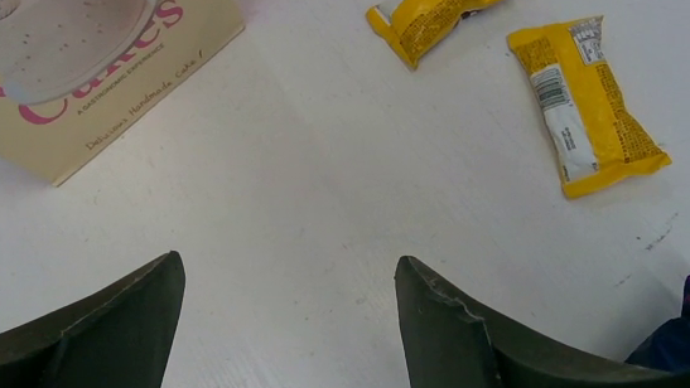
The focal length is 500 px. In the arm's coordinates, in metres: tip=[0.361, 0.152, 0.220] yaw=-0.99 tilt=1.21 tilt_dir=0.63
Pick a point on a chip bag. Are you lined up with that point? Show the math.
Chip bag: at (604, 148)
Where the gripper would land if lowered straight down: (340, 327)
Offset right in the image ≈ 0.179 m
Offset up in the image ≈ 0.112 m
Image right, in the arm's axes = (cos(yaw), sin(yaw)) = (cos(-0.99), sin(-0.99)) = (0.549, -0.836)
Image up, in the arm's axes = (-sin(yaw), cos(yaw)) = (0.836, 0.549)
Move = offset right × image right + offset up × image up = 0.179 × (0.549, -0.836) + 0.112 × (0.836, 0.549) = (0.192, -0.088) m
Target = tip + move = (0.361, 0.152) + (0.192, -0.088) = (0.553, 0.064) m
Distance to move = √(0.192² + (-0.088)²) = 0.211 m
Lined up (within 0.02 m)? 0.211 ≥ 0.02, so no
